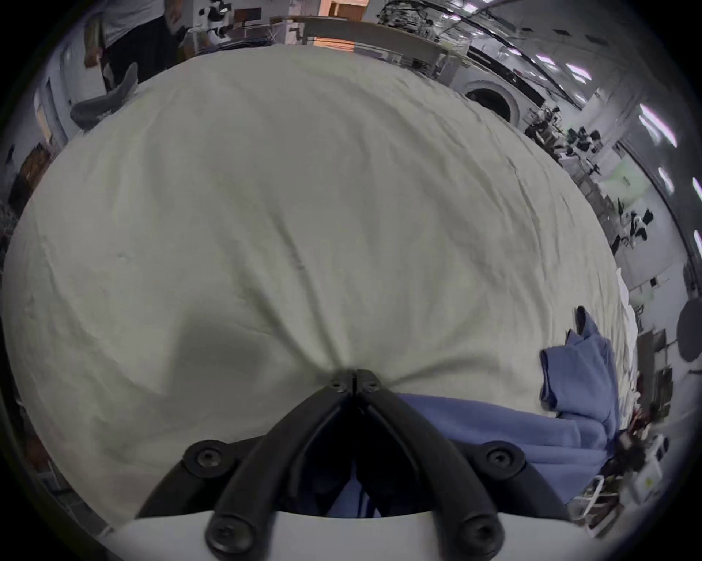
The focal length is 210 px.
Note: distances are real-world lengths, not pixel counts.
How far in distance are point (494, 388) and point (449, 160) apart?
21.0 cm

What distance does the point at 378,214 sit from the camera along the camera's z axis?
4.90 inches

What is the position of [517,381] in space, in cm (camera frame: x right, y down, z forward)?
(11.7, 7.1, 10.5)

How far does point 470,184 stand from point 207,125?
0.26 metres

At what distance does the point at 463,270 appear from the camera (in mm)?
126

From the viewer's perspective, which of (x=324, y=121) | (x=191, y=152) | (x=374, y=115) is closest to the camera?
(x=191, y=152)

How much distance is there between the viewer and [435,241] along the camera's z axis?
0.421 ft

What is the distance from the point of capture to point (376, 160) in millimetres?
146

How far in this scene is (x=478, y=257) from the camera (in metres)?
0.14

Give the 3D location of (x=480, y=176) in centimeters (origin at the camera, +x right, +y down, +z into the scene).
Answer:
(14.5, -11.7, 18.5)

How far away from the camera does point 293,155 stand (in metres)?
0.13

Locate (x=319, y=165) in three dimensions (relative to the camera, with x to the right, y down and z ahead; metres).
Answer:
(-0.022, -0.081, 0.130)

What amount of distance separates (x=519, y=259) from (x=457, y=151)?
14.3cm

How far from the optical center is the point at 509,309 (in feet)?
0.41

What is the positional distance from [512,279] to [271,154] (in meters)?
0.21

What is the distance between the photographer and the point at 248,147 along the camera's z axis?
0.405 ft

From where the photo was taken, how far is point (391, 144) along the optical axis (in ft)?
0.53

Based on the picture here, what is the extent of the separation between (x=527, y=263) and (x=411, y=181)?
137 mm

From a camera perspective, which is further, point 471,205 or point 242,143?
point 471,205

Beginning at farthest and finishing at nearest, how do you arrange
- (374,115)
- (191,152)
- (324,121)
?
(374,115)
(324,121)
(191,152)

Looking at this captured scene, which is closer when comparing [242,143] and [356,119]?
[242,143]

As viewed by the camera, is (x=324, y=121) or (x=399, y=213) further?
(x=324, y=121)

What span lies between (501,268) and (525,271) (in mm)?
42
